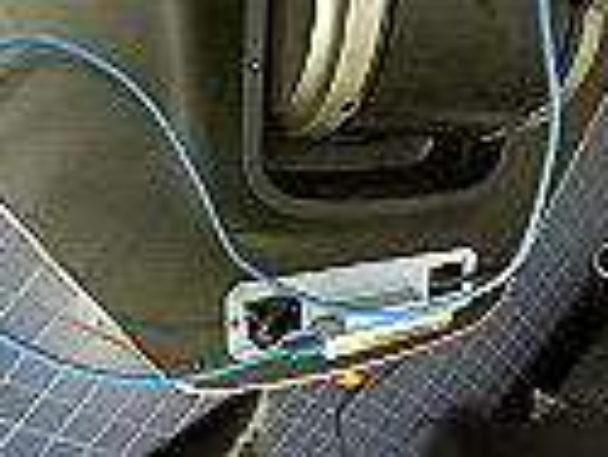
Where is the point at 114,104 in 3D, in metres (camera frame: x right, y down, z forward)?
(-0.097, -0.063, 0.226)

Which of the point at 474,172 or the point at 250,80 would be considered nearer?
the point at 250,80

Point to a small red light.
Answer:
(347, 381)

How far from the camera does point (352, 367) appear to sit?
0.32 metres

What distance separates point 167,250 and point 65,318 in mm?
385

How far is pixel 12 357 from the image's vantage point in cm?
53.3

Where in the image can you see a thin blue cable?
(177, 158)

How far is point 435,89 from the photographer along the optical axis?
0.21 metres

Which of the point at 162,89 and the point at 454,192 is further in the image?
the point at 454,192

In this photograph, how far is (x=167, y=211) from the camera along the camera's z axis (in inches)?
9.77

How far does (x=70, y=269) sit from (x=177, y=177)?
0.243 feet

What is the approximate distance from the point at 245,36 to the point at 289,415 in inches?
27.77

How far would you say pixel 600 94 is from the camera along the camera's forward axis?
40.1 centimetres

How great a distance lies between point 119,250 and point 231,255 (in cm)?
6.3

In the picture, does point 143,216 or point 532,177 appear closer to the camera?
point 143,216

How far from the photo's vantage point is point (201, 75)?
235 millimetres

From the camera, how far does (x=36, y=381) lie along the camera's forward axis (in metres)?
0.56

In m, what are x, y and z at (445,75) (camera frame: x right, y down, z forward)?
(0.068, -0.074, 0.210)

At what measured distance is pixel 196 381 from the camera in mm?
276
